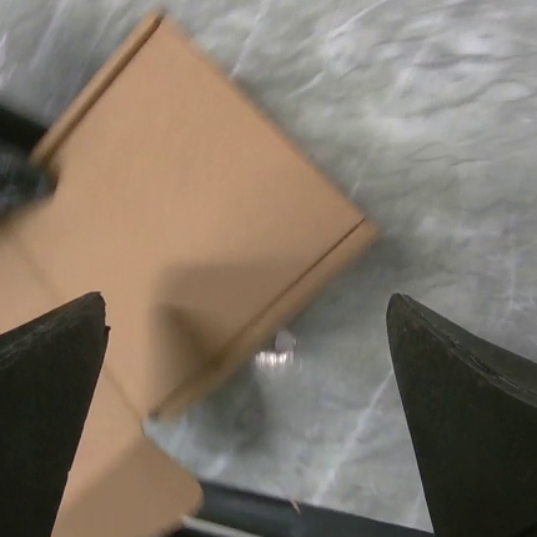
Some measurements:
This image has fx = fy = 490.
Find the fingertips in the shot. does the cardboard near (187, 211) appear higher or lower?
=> Higher
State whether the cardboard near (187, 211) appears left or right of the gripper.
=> Left
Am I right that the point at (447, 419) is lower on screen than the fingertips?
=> Yes
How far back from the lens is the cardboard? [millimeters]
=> About 169 mm
